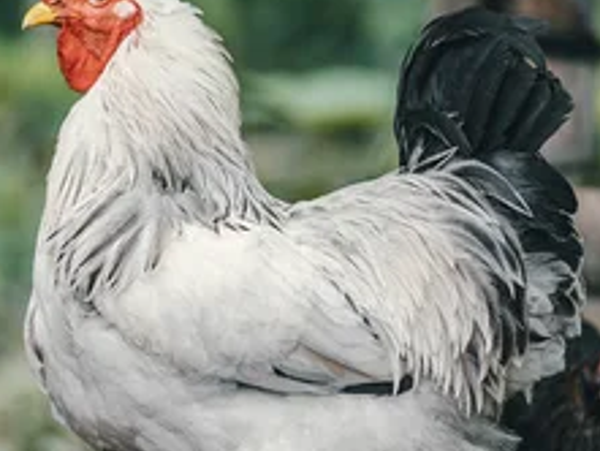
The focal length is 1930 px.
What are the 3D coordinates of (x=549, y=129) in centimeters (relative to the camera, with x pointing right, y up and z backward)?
(57, 22, -444)

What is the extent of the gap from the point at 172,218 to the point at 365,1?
15019mm

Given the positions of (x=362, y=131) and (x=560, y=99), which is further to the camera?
(x=362, y=131)

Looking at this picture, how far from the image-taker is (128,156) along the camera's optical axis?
4206mm

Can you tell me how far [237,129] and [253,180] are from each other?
0.14m

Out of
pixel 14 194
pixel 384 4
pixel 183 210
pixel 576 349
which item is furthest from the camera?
pixel 384 4

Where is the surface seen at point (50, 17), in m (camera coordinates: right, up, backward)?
(-0.55, 0.46, -4.27)

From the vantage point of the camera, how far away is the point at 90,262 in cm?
407

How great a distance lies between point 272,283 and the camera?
158 inches

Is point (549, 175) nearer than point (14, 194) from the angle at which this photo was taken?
Yes

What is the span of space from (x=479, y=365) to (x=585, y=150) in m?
2.41

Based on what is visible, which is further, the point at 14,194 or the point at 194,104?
the point at 14,194

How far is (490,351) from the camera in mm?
4244

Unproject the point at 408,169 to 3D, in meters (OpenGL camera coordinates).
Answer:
(0.25, 0.13, -4.55)

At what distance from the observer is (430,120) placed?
14.8 feet

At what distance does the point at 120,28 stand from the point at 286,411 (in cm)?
97

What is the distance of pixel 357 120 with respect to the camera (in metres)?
9.81

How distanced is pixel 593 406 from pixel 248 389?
1.29 m

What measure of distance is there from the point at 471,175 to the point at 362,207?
268 millimetres

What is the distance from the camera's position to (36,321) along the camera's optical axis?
13.9ft

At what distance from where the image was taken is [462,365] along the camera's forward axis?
419 centimetres

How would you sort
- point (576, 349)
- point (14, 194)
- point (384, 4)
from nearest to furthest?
point (576, 349), point (14, 194), point (384, 4)

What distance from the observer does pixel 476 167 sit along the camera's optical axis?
174 inches
